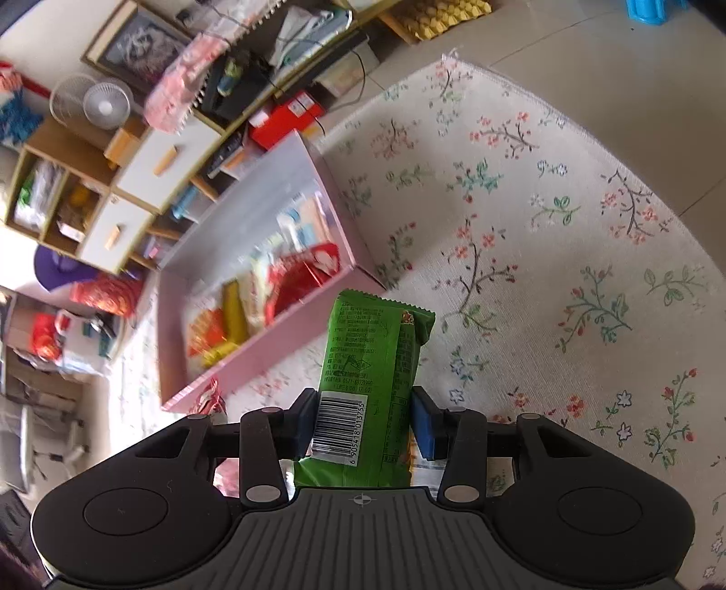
> From the point at (459, 455), how far is the point at (526, 91)? Report lengths in millimetres. No need to be exact. Format: JSON
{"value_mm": 286}
> Tell me if the point at (258, 69) is beyond 2000 mm from the camera. Format: JSON
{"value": false}
> What margin of depth does the point at (474, 72) have over the point at (250, 576)? Report lengths in millimetres. No need to be exact. Format: JSON
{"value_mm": 217}
> Measure how much further back the point at (526, 91) is relative to the point at (459, 455). Report lengths in millimetres. No need to be exact. Format: JSON
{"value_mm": 145}
> Need to know if the point at (320, 306) is further from the camera than the point at (302, 27). Format: JSON
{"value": false}
